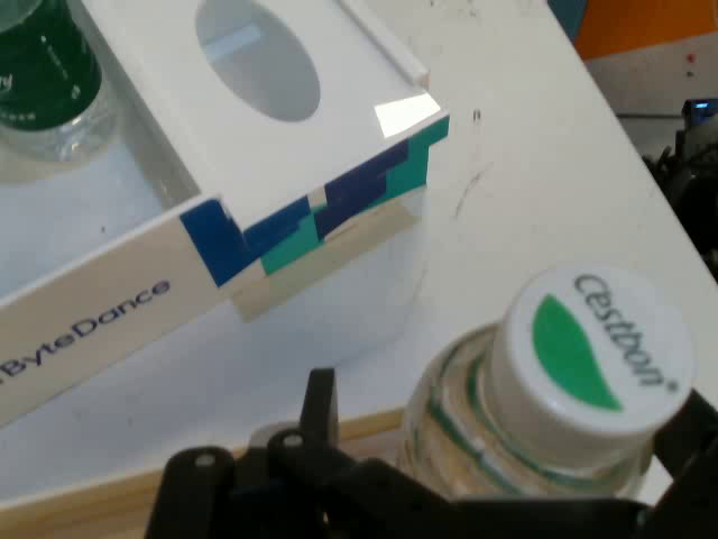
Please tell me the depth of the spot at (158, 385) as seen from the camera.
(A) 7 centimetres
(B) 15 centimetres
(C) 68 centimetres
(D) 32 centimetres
D
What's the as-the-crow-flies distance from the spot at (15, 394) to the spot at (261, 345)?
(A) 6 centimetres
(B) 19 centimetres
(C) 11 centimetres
C
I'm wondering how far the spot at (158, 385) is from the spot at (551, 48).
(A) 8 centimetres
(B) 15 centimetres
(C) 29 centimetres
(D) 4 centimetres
C
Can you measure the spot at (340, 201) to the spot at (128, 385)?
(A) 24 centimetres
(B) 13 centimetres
B
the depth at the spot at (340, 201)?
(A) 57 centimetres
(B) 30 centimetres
B
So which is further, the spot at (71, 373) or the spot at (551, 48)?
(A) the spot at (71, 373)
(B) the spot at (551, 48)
B
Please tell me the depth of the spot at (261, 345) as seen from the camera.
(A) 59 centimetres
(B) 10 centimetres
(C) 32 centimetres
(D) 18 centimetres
C
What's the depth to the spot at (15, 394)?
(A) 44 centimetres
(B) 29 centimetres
B
